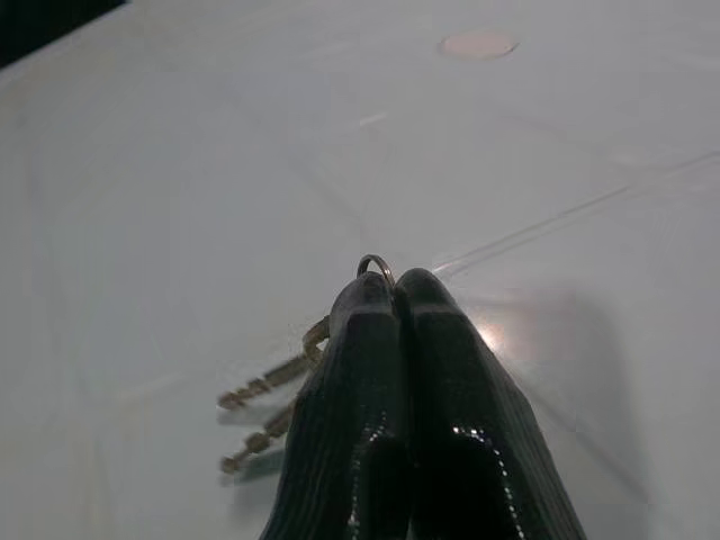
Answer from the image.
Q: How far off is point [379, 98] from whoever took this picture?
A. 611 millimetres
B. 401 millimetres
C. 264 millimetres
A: C
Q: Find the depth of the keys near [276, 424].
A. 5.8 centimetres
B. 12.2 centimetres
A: B
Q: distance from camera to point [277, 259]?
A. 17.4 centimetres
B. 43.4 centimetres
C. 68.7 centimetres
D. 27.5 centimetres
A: A
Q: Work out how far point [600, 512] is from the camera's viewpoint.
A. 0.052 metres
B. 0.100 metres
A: B
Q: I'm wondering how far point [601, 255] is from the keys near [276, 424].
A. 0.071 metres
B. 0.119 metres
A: B
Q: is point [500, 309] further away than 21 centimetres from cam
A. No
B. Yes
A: A
